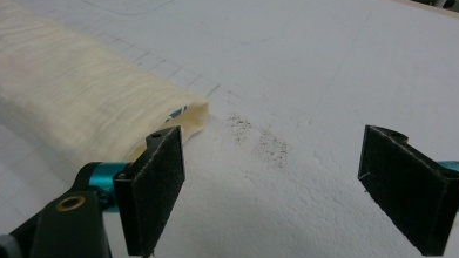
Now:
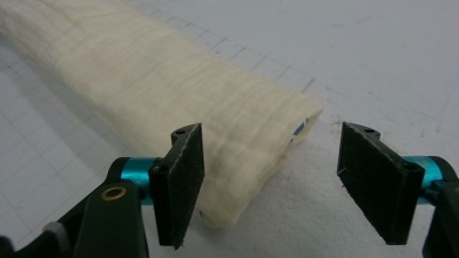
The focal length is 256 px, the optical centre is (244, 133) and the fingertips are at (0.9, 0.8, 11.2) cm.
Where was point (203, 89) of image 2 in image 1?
[106, 86]
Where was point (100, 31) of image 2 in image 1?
[21, 41]
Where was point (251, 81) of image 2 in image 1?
[151, 81]
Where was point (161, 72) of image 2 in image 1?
[72, 74]
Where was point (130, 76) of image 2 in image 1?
[43, 78]
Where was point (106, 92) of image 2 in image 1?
[16, 90]
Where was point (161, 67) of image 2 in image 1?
[73, 71]
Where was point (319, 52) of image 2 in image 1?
[227, 64]
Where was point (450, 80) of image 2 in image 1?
[325, 85]
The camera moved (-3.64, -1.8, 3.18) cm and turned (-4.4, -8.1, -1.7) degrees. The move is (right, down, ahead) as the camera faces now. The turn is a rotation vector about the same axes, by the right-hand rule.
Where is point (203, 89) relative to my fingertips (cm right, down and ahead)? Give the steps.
In image 1: (106, 86)
Lens distortion: small
With the camera's turn undone = (106, 86) rotated by (4.4, 8.1, 1.7) degrees = (149, 66)
Shift in x = 149 - 203 = -54 px
Pixels from centre = 149 - 244 = -95 px
Depth = (focal length * move right - pixels from centre * move ahead) / shift = (256 * (-3.64) - (-95) * 3.18) / (-54) = (-931.84 - (-302.1)) / (-54) = -629.74 / (-54) = 11.7 cm
Right of the camera = (x - centre x) * depth / focal length = (203 - 244) * 11.7 / 256 = -1.9 cm
Down from the camera = (y - centre y) * depth / focal length = (89 - 133) * 11.7 / 256 = -2.0 cm
Offset = (right, down, depth) - fingertips = (-1.9, -2.0, 11.7) - (0.9, 0.8, 11.2) = (-2.8, -2.8, 0.5) cm
Between the fingers? no
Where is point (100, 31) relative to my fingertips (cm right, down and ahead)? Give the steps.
In image 1: (21, 41)
Lens distortion: small
With the camera's turn undone = (21, 41) rotated by (4.4, 8.1, 1.7) degrees = (75, 23)
Shift in x = 75 - 100 = -25 px
Pixels from centre = 75 - 244 = -169 px
Depth = (focal length * move right - pixels from centre * move ahead) / shift = (256 * (-3.64) - (-169) * 3.18) / (-25) = (-931.84 - (-537.42)) / (-25) = -394.42 / (-25) = 15.8 cm
Right of the camera ~ -9.0 cm
Down from the camera ~ -6.4 cm
Offset = (right, down, depth) - fingertips = (-9.0, -6.4, 15.8) - (0.9, 0.8, 11.2) = (-9.9, -7.2, 4.6) cm
Between the fingers? no
